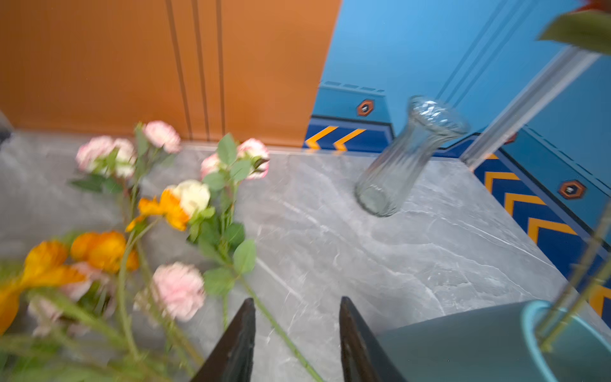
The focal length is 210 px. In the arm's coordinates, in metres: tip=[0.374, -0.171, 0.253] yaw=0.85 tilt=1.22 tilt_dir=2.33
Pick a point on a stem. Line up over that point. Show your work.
Stem: pixel (281, 332)
Where the gripper would land: (250, 369)
Gap right in the picture ≈ 0.037 m
Gap up in the picture ≈ 0.037 m
Picture right, in the arm's axes = (cos(yaw), sin(yaw)) = (cos(0.85), sin(0.85)) = (0.660, 0.751)
Picture up, in the arm's axes = (-sin(yaw), cos(yaw)) = (-0.751, 0.660)
Move = gap right * picture right + gap up * picture up = 0.037 * (0.660, 0.751) + 0.037 * (-0.751, 0.660) = (-0.003, 0.052) m
Target = tip + move = (0.374, -0.171) + (-0.003, 0.052) = (0.371, -0.119) m
Length of the move = sqrt((-0.003)^2 + 0.052^2) = 0.052 m
Lined up to begin with (within 0.02 m)? 0.052 >= 0.02, so no
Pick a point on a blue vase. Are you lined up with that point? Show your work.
Blue vase: pixel (478, 345)
Where the gripper would land: (250, 369)
Gap right in the picture ≈ 0.159 m
Gap up in the picture ≈ 0.000 m
Picture right, in the arm's axes = (cos(yaw), sin(yaw)) = (cos(0.85), sin(0.85)) = (0.660, 0.751)
Picture up, in the arm's axes = (-sin(yaw), cos(yaw)) = (-0.751, 0.660)
Move = gap right * picture right + gap up * picture up = 0.159 * (0.660, 0.751) + 0.000 * (-0.751, 0.660) = (0.105, 0.119) m
Target = tip + move = (0.374, -0.171) + (0.105, 0.119) = (0.479, -0.052) m
Length of the move = sqrt(0.105^2 + 0.119^2) = 0.159 m
Lined up (within 0.02 m)? 0.159 >= 0.02, so no
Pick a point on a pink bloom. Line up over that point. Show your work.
Pink bloom: pixel (160, 133)
Where the gripper would land: (250, 369)
Gap right in the picture ≈ -0.216 m
Gap up in the picture ≈ 0.321 m
Picture right, in the arm's axes = (cos(yaw), sin(yaw)) = (cos(0.85), sin(0.85)) = (0.660, 0.751)
Picture up, in the arm's axes = (-sin(yaw), cos(yaw)) = (-0.751, 0.660)
Move = gap right * picture right + gap up * picture up = -0.216 * (0.660, 0.751) + 0.321 * (-0.751, 0.660) = (-0.384, 0.050) m
Target = tip + move = (0.374, -0.171) + (-0.384, 0.050) = (-0.010, -0.121) m
Length of the move = sqrt((-0.384)^2 + 0.050^2) = 0.387 m
Lined up to begin with (within 0.02 m)? 0.387 >= 0.02, so no
